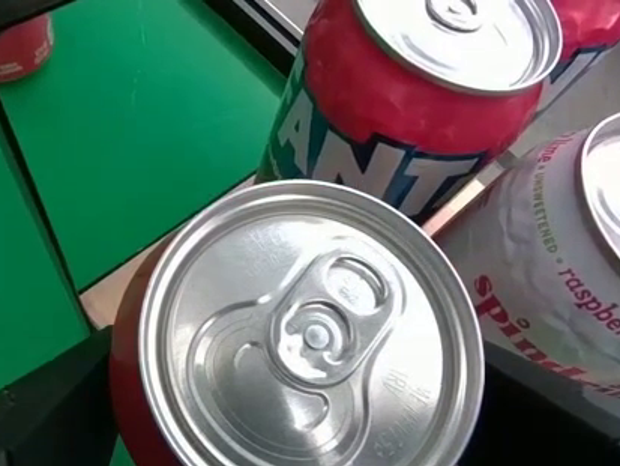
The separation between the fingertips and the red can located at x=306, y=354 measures 3.8 cm.
